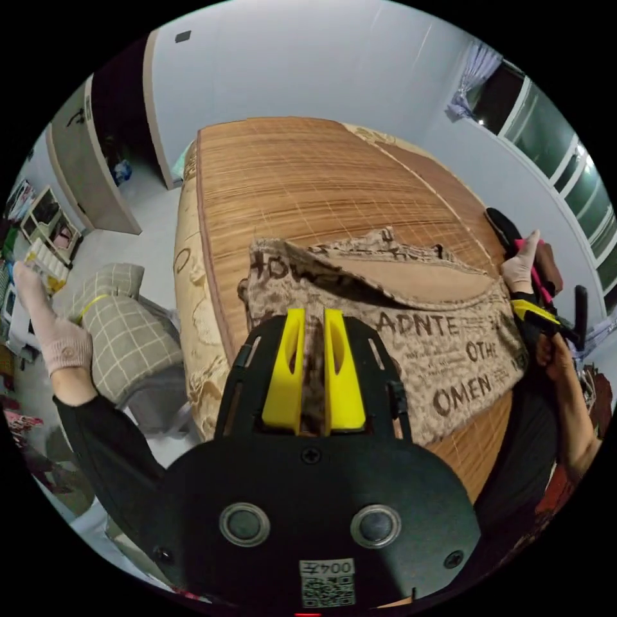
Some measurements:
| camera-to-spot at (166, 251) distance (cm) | 106.7 |
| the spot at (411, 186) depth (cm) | 59.3 |
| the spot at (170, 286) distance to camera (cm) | 98.1 |
